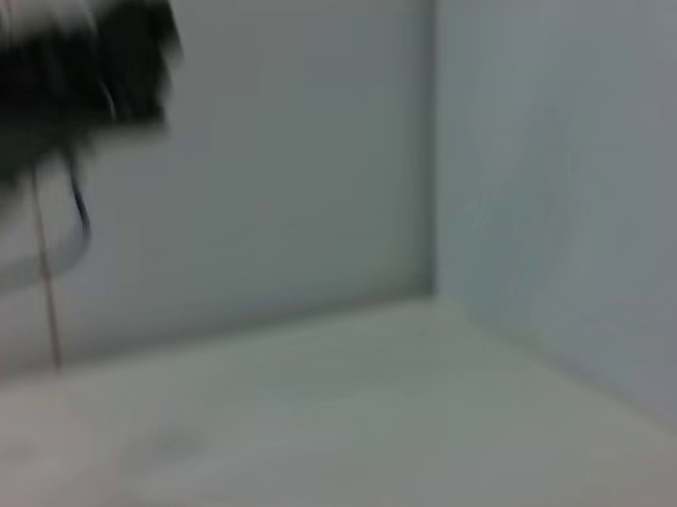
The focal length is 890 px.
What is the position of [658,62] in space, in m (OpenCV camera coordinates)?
(0.210, -0.125, 0.587)

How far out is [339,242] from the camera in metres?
0.852

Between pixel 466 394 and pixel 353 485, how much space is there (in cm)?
15.1

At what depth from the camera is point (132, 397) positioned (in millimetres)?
671

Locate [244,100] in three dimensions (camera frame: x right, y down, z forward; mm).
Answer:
(-81, -131, 775)

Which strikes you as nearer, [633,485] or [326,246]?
[633,485]

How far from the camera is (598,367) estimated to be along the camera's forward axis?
26.82 inches

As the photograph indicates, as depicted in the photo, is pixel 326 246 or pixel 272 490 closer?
pixel 272 490

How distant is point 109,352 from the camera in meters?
0.793

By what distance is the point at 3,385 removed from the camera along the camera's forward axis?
2.311 feet

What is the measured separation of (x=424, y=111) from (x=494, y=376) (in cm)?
27.0

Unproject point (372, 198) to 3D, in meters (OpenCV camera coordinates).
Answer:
(0.032, -0.053, 0.850)

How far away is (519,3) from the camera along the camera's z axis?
0.692 m

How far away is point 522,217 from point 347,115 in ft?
0.620

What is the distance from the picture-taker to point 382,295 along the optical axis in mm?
883

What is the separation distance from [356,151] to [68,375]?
1.047 feet

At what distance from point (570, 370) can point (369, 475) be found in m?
0.217

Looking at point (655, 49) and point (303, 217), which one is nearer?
point (655, 49)

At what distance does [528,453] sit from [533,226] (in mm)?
212

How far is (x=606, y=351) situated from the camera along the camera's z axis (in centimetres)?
67.7

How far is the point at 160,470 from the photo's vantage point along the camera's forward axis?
1.902 feet
